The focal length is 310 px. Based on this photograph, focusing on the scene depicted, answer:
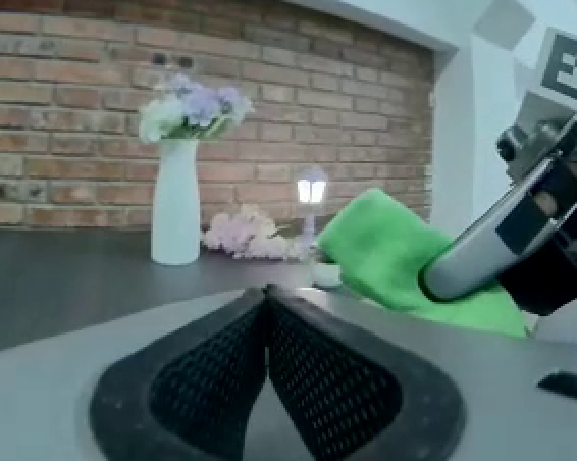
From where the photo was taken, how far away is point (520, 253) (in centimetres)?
15.3

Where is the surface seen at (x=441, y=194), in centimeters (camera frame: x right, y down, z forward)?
(65.5, -12.6, 127.8)

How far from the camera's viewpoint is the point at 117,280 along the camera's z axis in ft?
1.576

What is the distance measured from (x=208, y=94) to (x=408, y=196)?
97.5 cm

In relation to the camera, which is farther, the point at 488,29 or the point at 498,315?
the point at 488,29

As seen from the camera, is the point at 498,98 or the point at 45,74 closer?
the point at 45,74

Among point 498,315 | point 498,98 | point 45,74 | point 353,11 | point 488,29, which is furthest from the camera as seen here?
point 498,98

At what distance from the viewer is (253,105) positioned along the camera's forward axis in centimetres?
81.9

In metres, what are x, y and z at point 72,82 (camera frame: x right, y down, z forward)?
(-0.521, -0.326, 0.570)

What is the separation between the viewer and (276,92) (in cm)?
84.2

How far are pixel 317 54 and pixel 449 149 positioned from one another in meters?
0.710

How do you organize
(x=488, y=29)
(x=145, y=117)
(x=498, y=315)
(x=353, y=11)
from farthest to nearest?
(x=488, y=29), (x=353, y=11), (x=145, y=117), (x=498, y=315)

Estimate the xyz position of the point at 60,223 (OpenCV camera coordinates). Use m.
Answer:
(-0.550, 0.014, 0.650)

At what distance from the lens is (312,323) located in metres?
0.097

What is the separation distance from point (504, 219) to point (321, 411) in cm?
13.7

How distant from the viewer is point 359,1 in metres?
0.749

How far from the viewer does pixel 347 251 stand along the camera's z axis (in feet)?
0.621

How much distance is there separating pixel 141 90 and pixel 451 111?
3.865 ft

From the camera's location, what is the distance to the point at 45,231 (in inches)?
24.26

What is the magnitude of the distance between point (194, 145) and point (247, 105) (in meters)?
0.129

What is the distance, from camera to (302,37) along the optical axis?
32.84 inches

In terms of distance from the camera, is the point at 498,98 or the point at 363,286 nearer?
the point at 363,286

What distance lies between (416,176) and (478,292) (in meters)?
1.179
